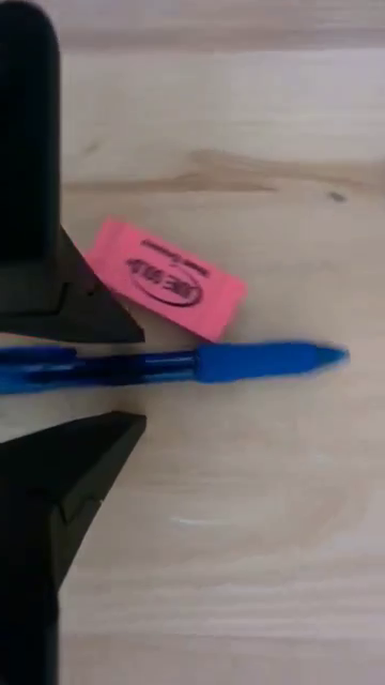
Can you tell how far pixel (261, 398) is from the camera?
9.3 cm
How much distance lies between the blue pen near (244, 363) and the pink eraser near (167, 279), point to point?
2.9 cm
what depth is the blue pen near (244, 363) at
8.8 cm
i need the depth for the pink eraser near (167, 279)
9.0 cm
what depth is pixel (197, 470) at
9.3 cm
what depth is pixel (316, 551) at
9.1 cm
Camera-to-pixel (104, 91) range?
10.0 cm
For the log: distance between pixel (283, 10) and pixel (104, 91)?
5.6 cm
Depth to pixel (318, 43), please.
9.7 cm
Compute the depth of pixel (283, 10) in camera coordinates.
9.8 cm
